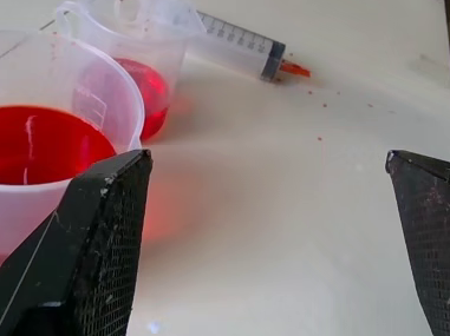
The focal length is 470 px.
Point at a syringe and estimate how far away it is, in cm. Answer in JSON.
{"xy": [228, 44], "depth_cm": 42.3}
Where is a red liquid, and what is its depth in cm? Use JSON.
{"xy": [154, 90], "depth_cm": 30.8}
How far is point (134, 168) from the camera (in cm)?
9.0
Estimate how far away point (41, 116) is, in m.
0.233
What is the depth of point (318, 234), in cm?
31.2
